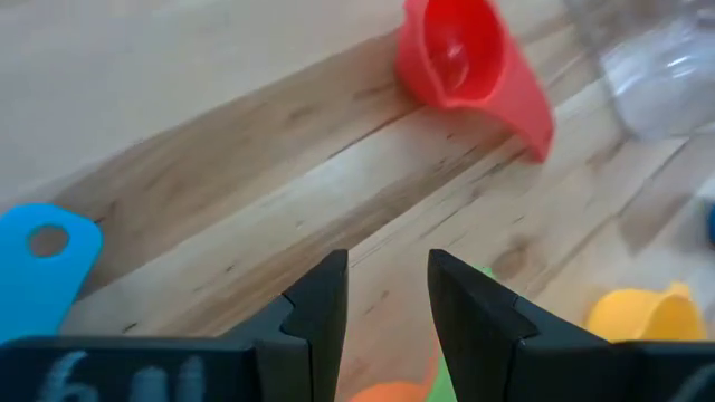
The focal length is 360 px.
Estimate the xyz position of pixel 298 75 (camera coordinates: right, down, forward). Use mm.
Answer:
(-30, -62, 175)

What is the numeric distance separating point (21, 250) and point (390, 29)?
7.27 inches

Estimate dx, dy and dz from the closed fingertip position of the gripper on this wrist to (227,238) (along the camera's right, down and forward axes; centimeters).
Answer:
(-6.9, -0.4, 5.1)

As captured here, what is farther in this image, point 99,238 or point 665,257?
point 665,257

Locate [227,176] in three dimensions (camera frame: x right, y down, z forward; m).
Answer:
(-0.059, -0.012, 0.161)

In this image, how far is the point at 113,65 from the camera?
14.6cm

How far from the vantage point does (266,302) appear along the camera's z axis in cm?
16.6

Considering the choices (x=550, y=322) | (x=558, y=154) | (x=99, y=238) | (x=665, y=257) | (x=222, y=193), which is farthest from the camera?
(x=665, y=257)

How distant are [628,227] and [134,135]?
12.71 inches

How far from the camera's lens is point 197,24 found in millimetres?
158

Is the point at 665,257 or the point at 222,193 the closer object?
the point at 222,193

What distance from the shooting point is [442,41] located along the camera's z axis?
190 mm

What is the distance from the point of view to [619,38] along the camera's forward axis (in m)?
0.27

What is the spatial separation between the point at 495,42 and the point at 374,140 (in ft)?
0.27

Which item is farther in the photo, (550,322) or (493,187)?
(493,187)

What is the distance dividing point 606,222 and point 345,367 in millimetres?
214

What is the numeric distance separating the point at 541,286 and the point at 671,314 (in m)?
0.09

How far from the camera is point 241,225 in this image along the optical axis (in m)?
0.16

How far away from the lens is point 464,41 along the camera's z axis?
19.4cm

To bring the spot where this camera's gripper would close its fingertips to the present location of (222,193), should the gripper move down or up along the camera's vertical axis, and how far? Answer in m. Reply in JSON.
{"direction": "up", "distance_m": 0.024}

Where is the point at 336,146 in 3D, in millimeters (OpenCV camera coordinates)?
(-12, -29, 182)

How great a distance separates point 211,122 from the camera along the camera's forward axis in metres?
0.16

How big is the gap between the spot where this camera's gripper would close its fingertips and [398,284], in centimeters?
8.8

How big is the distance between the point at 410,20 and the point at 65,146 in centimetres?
15.3

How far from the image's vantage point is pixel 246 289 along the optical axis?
0.536ft

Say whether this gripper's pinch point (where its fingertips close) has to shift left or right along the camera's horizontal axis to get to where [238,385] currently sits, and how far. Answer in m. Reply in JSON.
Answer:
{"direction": "left", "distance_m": 0.022}

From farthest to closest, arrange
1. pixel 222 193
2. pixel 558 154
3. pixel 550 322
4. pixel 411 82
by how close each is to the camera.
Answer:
pixel 558 154 → pixel 411 82 → pixel 222 193 → pixel 550 322
